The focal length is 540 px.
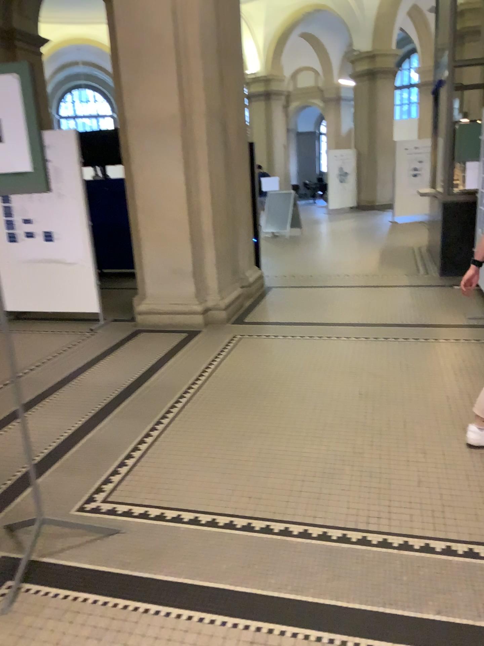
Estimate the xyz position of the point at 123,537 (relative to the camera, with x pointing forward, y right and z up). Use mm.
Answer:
(2219, -485, -914)

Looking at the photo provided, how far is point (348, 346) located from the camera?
438 cm

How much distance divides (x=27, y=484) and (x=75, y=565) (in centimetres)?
69

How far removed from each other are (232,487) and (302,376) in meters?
1.41

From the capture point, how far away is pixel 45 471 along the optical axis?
2.73 meters

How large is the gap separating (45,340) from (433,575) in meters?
4.00

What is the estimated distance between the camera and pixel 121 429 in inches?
124

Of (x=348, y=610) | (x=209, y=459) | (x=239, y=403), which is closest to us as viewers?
(x=348, y=610)

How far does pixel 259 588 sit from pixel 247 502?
0.52 metres

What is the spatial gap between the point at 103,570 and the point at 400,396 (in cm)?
210

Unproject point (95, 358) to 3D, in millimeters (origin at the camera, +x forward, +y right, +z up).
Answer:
(4387, -1185, -346)

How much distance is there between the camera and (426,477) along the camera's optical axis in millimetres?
2516

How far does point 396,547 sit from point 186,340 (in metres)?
2.96

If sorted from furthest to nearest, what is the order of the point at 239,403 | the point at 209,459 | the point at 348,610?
the point at 239,403 → the point at 209,459 → the point at 348,610

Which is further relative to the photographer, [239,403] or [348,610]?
[239,403]

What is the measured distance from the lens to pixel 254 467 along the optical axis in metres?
2.69

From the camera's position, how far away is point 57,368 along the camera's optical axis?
420 centimetres

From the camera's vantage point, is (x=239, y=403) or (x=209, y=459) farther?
(x=239, y=403)

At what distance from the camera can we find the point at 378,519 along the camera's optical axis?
223cm

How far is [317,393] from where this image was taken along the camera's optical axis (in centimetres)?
350

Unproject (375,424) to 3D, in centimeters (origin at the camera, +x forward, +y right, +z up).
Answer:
(306, 77, -61)

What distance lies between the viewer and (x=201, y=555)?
6.85ft
